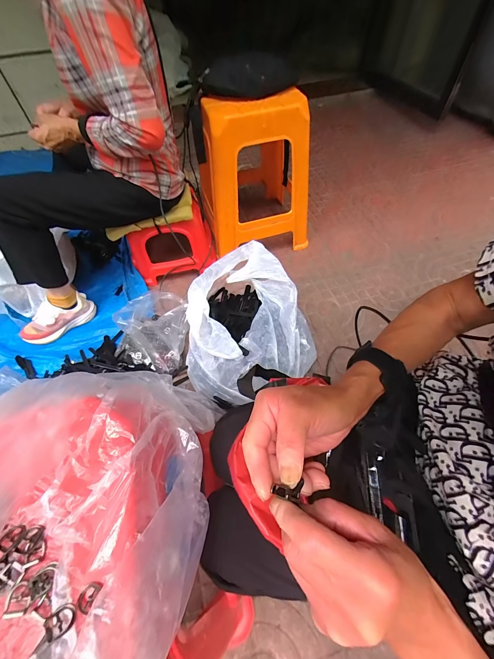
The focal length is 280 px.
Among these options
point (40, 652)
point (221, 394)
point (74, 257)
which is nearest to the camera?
point (40, 652)

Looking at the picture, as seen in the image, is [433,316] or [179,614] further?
[433,316]

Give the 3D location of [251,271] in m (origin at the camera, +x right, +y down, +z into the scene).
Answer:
(0.012, -0.148, 0.703)

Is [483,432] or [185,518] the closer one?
[185,518]

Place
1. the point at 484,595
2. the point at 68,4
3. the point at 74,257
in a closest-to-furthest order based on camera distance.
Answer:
the point at 484,595
the point at 68,4
the point at 74,257

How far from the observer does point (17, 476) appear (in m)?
0.254

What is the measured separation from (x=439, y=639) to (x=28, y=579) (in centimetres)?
29.7

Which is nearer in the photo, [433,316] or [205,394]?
[433,316]

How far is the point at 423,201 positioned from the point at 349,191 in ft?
1.062

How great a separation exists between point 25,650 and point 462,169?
1972 millimetres

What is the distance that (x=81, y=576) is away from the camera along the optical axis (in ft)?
0.715

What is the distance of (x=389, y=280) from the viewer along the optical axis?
1.021m

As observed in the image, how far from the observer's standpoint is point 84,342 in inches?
35.69

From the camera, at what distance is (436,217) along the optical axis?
46.88 inches

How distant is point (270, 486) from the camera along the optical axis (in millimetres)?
189

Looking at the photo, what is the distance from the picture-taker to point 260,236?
100.4 centimetres

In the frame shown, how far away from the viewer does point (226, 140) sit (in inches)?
28.41

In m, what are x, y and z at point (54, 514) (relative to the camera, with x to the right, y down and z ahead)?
(-0.164, 0.157, 0.236)

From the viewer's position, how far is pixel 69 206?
0.694 m

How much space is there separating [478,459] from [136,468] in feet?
1.163

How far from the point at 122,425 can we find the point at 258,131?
2.626ft

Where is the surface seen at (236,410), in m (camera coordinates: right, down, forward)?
(-0.015, 0.125, 0.426)

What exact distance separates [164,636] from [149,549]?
58 mm
